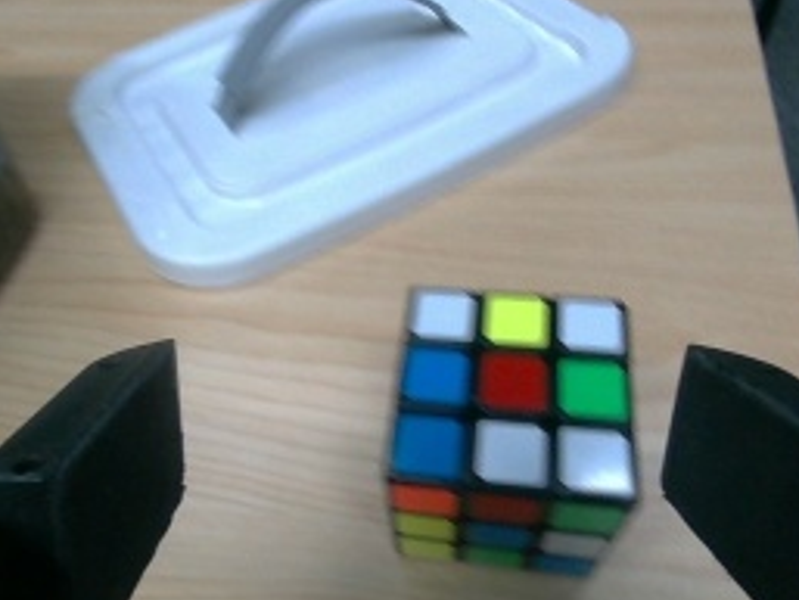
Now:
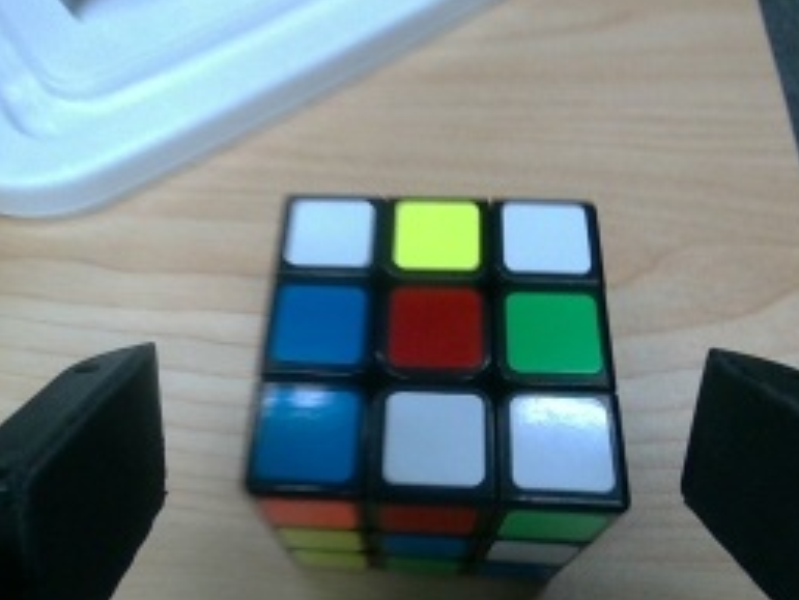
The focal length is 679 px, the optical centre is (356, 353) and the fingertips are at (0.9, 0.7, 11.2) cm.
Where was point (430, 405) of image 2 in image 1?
[508, 432]
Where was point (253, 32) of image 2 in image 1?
[371, 151]
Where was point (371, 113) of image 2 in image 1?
[462, 217]
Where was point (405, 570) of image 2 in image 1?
[482, 562]
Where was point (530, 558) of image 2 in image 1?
[571, 550]
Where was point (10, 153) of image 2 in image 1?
[185, 237]
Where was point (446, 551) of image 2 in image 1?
[513, 542]
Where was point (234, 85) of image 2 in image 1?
[357, 193]
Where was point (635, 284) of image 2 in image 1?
[668, 361]
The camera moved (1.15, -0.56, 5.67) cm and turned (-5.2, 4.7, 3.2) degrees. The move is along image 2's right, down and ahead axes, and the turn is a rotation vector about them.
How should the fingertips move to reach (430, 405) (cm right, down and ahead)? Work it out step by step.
Match in image 1: (508, 432)
Lens distortion: small
Corrected for the turn = (508, 432) rotated by (5.2, -4.7, -3.2) degrees = (452, 362)
Shift in y = 362 - 405 = -43 px
Pixels from centre = 362 - 353 = 9 px
Depth = (focal length * move down - pixels from centre * move ahead) / shift = (679 * (-0.56) - 9 * 5.67) / (-43) = (-380.24 - 51.03) / (-43) = -431.27 / (-43) = 10.0 cm
Right of the camera = (x - centre x) * depth / focal length = (430 - 356) * 10.0 / 679 = 1.1 cm
Down from the camera = (y - centre y) * depth / focal length = (405 - 353) * 10.0 / 679 = 0.8 cm
Offset = (right, down, depth) - fingertips = (1.1, 0.8, 10.0) - (0.9, 0.7, 11.2) = (0.2, 0.1, -1.2) cm
Between the fingers? yes
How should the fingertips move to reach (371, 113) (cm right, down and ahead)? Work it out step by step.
Match in image 1: (462, 217)
Lens distortion: small
Corrected for the turn = (462, 217) rotated by (5.2, -4.7, -3.2) degrees = (398, 149)
Shift in y = 149 - 113 = 36 px
Pixels from centre = 149 - 353 = -204 px
Depth = (focal length * move down - pixels from centre * move ahead) / shift = (679 * (-0.56) - (-204) * 5.67) / 36 = (-380.24 - (-1156.68)) / 36 = 776.44 / 36 = 21.6 cm
Right of the camera = (x - centre x) * depth / focal length = (371 - 356) * 21.6 / 679 = 0.5 cm
Down from the camera = (y - centre y) * depth / focal length = (113 - 353) * 21.6 / 679 = -7.6 cm
Offset = (right, down, depth) - fingertips = (0.5, -7.6, 21.6) - (0.9, 0.7, 11.2) = (-0.4, -8.3, 10.4) cm
Between the fingers? no
